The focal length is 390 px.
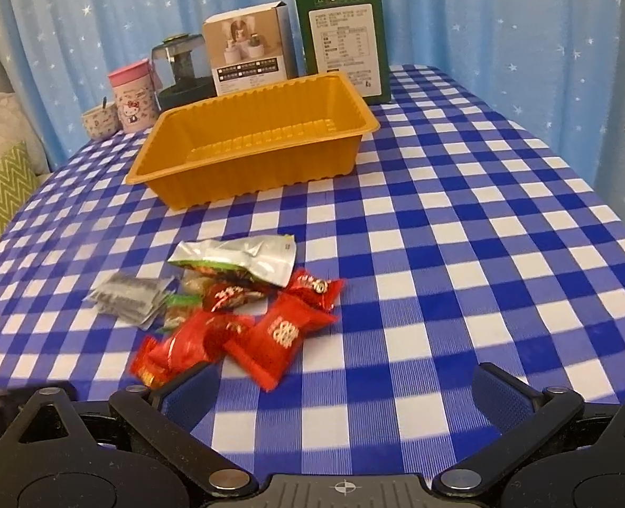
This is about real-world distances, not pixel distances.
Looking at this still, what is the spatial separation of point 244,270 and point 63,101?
1308 millimetres

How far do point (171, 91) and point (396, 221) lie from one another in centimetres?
59.4

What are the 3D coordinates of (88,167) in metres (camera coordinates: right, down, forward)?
(-0.414, -0.161, 0.631)

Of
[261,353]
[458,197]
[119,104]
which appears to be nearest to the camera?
[261,353]

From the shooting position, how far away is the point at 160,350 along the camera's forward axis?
0.786 ft

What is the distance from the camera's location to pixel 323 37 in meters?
0.527

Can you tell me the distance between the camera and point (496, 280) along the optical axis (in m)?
0.275

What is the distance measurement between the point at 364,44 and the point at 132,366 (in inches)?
20.70

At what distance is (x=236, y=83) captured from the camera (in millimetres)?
651

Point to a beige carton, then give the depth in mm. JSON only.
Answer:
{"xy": [250, 48], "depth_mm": 609}

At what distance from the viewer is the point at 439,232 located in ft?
1.085

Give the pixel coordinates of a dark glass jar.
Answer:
(180,68)

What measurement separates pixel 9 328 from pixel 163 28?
0.882 m

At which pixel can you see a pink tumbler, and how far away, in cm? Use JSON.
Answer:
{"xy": [133, 101], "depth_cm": 70.6}

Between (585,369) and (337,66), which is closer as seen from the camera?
(585,369)

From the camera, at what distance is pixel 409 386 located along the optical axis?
8.76 inches

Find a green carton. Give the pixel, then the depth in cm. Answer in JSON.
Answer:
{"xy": [343, 36], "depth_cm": 52.7}

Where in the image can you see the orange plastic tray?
[198, 158]

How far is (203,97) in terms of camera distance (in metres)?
0.702

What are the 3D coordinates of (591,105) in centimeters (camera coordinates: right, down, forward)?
(69.2, -38.7, 76.3)

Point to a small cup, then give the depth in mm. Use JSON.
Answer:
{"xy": [100, 121], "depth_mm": 732}

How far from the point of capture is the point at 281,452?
0.669ft

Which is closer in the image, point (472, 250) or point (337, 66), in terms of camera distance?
point (472, 250)
